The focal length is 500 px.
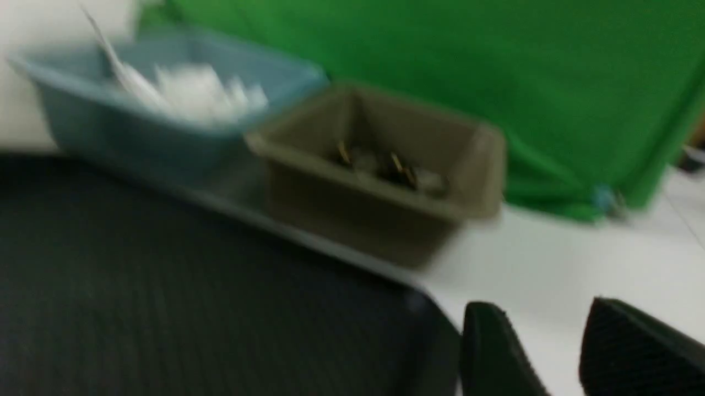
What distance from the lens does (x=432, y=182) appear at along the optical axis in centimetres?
63.6

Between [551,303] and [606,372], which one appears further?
[551,303]

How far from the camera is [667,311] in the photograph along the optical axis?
517 millimetres

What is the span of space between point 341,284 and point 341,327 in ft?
0.167

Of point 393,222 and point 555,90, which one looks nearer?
point 393,222

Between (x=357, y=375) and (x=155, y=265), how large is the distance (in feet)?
0.571

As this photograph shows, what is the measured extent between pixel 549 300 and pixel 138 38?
0.532 m

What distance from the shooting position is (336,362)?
33.7cm

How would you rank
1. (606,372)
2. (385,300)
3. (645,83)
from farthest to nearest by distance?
(645,83) > (385,300) > (606,372)

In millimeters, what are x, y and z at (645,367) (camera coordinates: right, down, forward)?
(51, 29, 90)

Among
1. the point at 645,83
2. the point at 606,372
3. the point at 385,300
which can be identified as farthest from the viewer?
the point at 645,83

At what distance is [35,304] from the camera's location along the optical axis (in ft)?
1.050

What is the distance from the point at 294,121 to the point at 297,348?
229 mm

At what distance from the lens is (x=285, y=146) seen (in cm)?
47.2

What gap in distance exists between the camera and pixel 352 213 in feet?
1.420

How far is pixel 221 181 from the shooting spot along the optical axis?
1.697ft

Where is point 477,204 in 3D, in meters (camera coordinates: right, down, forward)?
(0.102, -0.002, 0.442)

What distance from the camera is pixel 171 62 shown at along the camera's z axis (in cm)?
63.5

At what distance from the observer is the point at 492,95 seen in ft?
1.999

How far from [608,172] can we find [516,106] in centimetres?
14.2

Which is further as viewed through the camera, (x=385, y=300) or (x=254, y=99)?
(x=254, y=99)

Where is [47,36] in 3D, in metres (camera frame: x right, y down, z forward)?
(-0.334, -0.182, 0.530)

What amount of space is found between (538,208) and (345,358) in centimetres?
41.1
